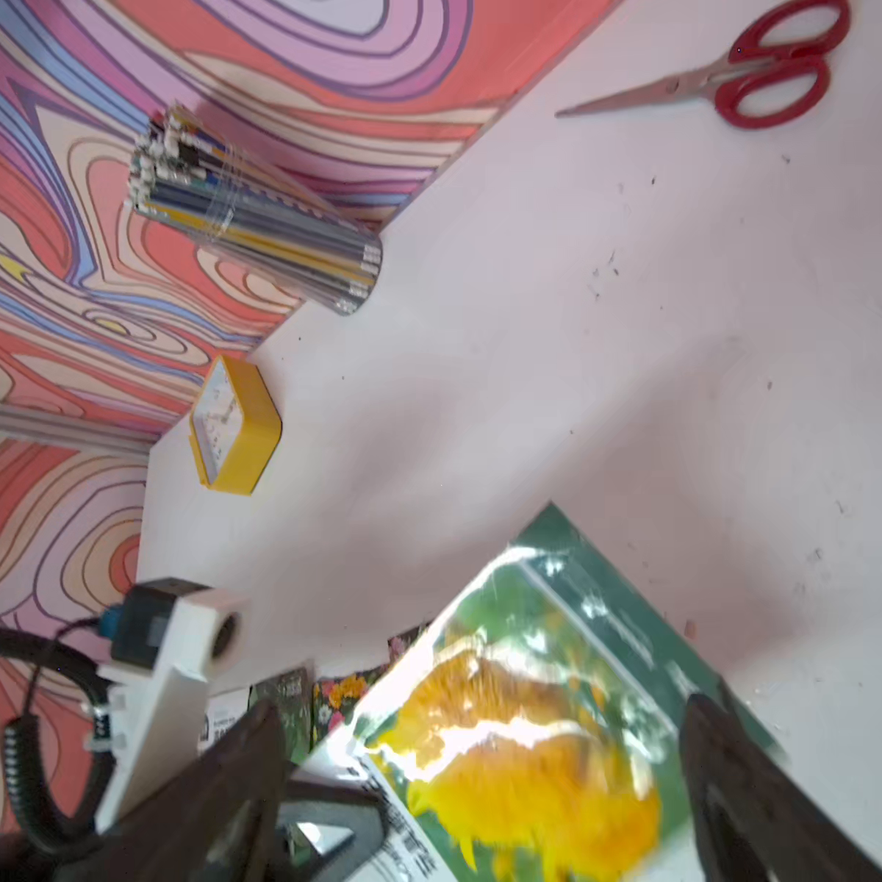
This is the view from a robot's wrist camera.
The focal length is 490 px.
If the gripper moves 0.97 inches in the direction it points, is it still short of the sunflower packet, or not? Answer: yes
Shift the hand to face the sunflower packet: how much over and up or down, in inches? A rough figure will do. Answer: 0 right, 3 down
